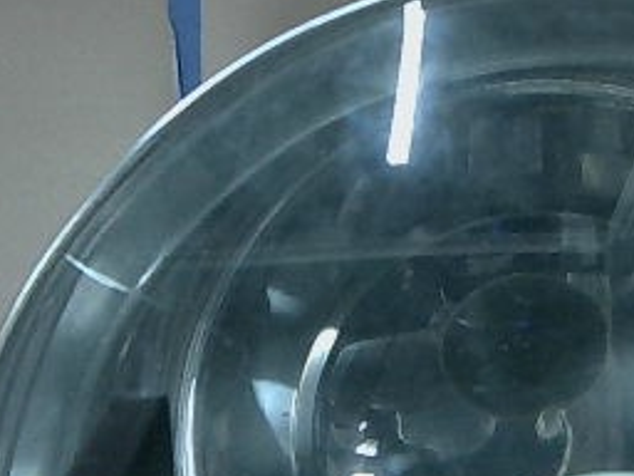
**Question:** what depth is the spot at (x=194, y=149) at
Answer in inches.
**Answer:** 8.7 inches

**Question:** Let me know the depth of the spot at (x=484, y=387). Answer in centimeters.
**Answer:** 32.0 centimeters

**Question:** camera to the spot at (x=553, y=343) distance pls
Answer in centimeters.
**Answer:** 31.5 centimeters

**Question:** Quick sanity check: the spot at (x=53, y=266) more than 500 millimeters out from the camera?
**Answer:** no

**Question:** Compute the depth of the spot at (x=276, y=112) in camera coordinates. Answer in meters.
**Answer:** 0.223 meters

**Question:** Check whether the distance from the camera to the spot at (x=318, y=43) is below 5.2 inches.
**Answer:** no

